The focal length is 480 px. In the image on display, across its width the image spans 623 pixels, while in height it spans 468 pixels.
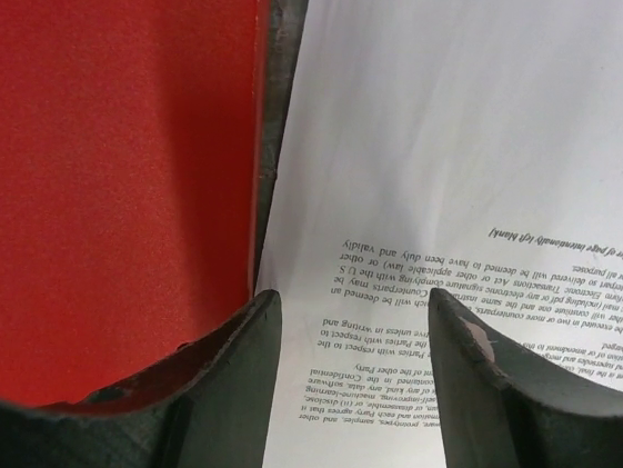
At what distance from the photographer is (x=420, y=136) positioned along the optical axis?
13.5 centimetres

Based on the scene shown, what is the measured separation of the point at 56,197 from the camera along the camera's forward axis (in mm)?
138

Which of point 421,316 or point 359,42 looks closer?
point 359,42

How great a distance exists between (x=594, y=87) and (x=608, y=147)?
0.020 metres

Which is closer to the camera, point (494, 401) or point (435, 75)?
point (494, 401)

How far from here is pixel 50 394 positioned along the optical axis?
0.168 meters

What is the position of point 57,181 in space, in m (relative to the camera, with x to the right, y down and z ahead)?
(-0.068, -0.014, 0.136)

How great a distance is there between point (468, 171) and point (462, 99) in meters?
0.022

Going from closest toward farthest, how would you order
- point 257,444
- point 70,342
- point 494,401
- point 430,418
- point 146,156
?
1. point 494,401
2. point 257,444
3. point 146,156
4. point 70,342
5. point 430,418

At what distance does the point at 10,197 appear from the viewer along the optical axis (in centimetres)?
13.7

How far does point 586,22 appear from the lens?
0.404 ft

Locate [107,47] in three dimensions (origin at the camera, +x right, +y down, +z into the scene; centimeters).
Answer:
(-4.9, -4.5, 12.2)

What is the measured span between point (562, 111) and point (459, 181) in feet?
0.117

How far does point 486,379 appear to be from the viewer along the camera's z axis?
8.0 centimetres

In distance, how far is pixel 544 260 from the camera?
156 mm

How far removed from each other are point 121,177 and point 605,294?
165 mm

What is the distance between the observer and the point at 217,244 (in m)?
0.147

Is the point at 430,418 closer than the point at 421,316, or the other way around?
the point at 421,316

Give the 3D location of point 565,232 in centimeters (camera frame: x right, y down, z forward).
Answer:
(8.4, 0.0, 15.1)

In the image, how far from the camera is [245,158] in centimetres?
13.6

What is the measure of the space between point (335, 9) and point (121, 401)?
0.327 ft

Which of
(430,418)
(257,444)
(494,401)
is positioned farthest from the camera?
(430,418)

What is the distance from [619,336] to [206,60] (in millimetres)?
174
